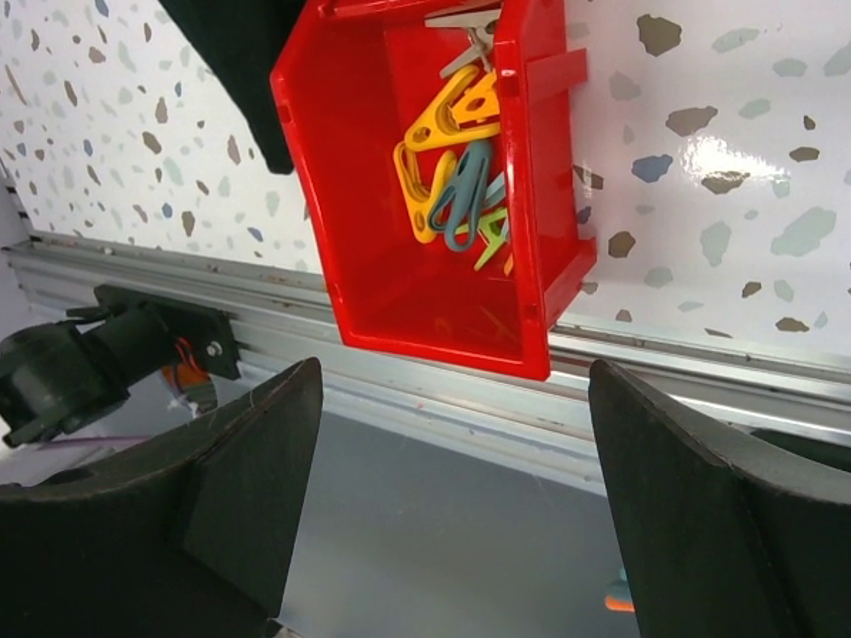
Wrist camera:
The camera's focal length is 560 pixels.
### you're the gripper. is the red tray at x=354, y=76 less than 10 centimetres from your fingertips? (Y/N)
N.

### Where's the yellow clip at x=434, y=132 relative to the claw, left or right?
Left.

### Would the yellow clip at x=434, y=132 remain out ahead of the end effector after it moves 41 centimetres forward? (Y/N)
N.

